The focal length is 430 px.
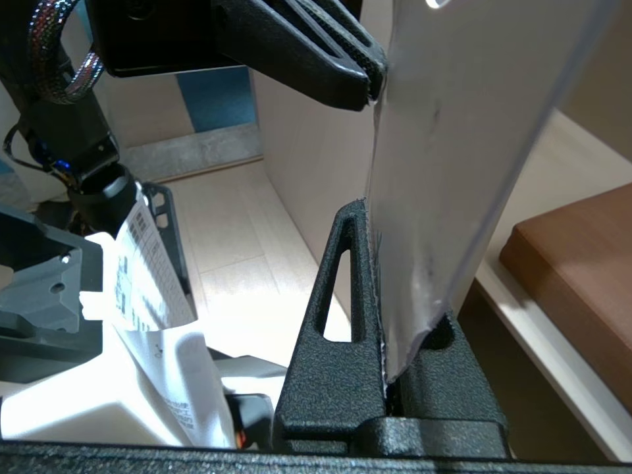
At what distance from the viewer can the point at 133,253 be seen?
1.122 feet

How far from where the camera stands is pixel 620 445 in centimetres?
49.6

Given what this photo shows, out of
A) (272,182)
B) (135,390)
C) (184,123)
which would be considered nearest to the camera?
(135,390)

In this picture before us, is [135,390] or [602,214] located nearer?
[135,390]

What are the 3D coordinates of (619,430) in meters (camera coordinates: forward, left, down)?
(0.506, -0.377, 0.241)

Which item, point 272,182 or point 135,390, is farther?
point 272,182

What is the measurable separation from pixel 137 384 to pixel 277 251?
1.03m

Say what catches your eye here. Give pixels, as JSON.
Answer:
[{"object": "sign", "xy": [452, 165]}]

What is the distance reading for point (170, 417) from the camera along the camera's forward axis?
291 mm

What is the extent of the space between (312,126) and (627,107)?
616 millimetres

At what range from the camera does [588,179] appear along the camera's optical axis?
0.78 m

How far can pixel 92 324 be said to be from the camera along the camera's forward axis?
246mm

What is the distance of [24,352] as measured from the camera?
0.21 meters

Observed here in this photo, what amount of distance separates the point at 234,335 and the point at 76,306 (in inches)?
36.21

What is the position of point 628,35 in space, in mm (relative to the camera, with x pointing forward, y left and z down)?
(736, -560, -363)

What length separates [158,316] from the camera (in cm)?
36.3

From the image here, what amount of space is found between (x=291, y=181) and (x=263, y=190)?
0.28 metres

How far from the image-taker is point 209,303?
3.975 feet
